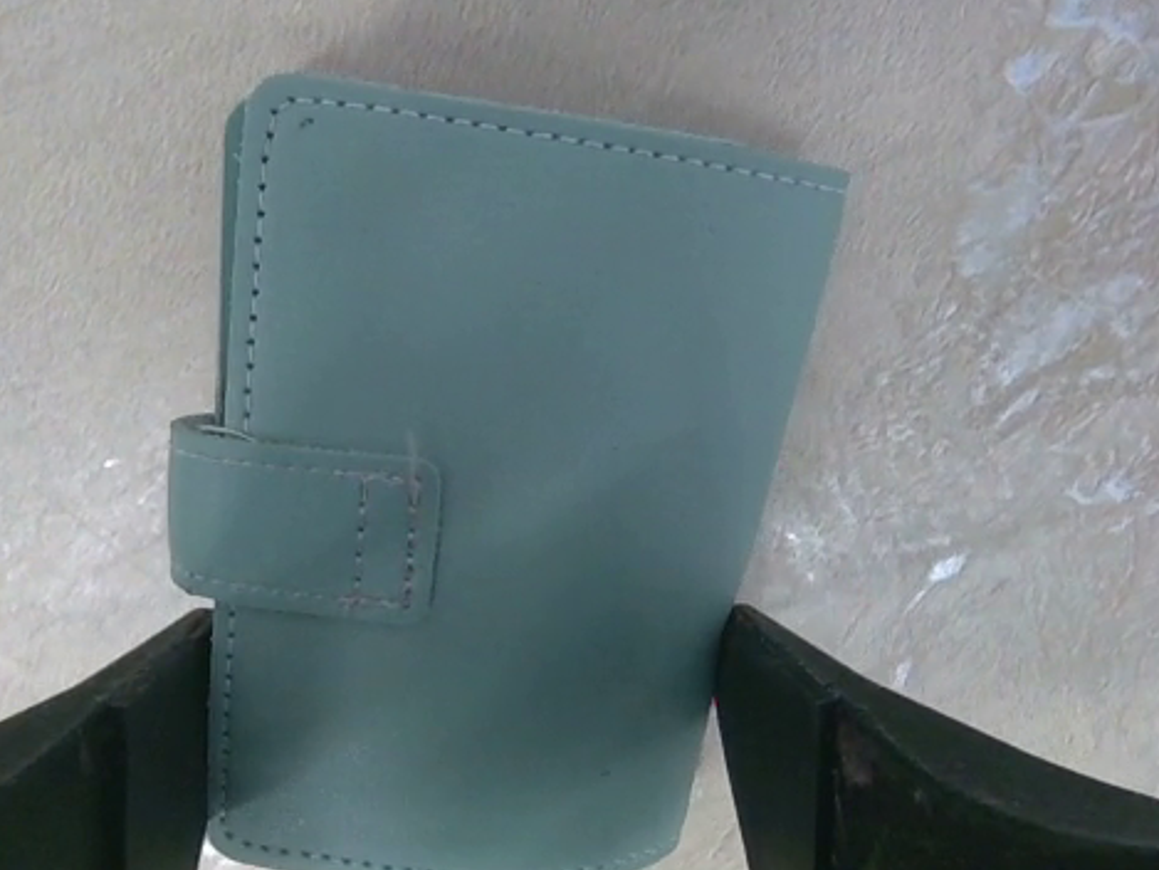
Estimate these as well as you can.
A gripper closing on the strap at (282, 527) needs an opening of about 22 millimetres.
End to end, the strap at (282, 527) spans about 35 millimetres.
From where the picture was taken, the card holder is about 125 millimetres away.
